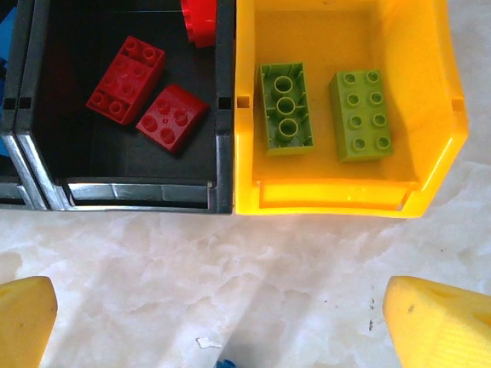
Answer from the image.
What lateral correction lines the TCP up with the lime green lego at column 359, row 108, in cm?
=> 9.9 cm right, approximately.
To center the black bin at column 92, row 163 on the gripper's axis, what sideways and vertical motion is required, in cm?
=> It's 9.6 cm left and 3.6 cm down in the gripper's frame.
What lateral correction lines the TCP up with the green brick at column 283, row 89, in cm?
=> 4.8 cm right, approximately.
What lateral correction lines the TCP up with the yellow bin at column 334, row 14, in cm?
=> 9.5 cm right, approximately.
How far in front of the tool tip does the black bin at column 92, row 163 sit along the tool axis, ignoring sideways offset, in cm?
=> Still 16.3 cm.
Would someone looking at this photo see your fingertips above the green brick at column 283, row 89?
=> No.
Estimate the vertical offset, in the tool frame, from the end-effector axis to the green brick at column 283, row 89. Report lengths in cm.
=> Moving 1.7 cm up aligns it.
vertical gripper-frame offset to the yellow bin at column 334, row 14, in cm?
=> That's 6.6 cm up, gripper frame.
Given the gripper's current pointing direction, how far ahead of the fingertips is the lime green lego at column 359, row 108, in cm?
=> Around 16.0 cm to go.
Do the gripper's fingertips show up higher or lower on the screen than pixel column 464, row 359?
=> The gripper's fingertips are higher in the 2D image.
